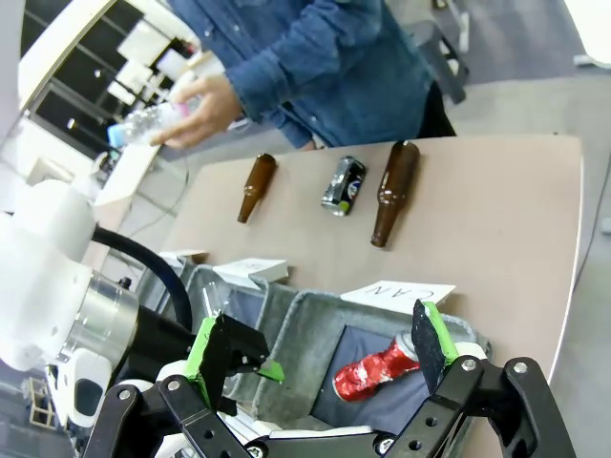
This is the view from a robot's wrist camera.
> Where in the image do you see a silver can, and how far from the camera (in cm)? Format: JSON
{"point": [342, 185], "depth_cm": 66}
